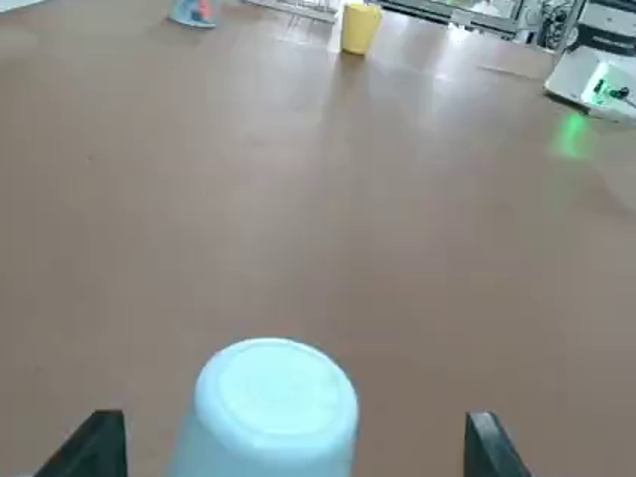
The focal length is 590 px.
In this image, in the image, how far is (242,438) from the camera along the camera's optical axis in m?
0.180

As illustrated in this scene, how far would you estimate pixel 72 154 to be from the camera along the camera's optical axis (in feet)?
1.641

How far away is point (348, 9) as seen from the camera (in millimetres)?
1079

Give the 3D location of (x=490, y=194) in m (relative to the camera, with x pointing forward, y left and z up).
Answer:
(0.625, -0.186, 0.047)

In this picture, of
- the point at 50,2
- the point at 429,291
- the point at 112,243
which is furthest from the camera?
the point at 50,2

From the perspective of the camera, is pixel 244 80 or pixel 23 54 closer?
pixel 23 54

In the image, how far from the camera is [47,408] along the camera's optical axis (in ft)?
0.902

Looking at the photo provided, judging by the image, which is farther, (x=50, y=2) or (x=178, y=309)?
(x=50, y=2)

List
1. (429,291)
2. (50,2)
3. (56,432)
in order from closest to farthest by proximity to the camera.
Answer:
(56,432), (429,291), (50,2)

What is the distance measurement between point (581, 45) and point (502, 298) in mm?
873

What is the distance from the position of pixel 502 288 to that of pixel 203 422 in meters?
0.331

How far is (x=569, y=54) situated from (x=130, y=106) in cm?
89.8

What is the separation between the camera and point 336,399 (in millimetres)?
201

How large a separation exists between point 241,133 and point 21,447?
0.425 m

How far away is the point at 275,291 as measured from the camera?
393 mm

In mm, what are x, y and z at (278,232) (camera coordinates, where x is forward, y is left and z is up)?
(462, 31, 5)

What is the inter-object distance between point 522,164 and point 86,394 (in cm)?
61.4

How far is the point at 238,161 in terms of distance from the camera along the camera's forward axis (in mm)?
559

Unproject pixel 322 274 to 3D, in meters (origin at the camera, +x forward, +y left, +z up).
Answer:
(0.423, -0.003, -0.026)

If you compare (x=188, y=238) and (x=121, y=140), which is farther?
(x=121, y=140)

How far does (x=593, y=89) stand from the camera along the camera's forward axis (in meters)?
1.100

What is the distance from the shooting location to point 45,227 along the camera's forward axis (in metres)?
0.398

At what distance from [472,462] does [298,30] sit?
1139 millimetres
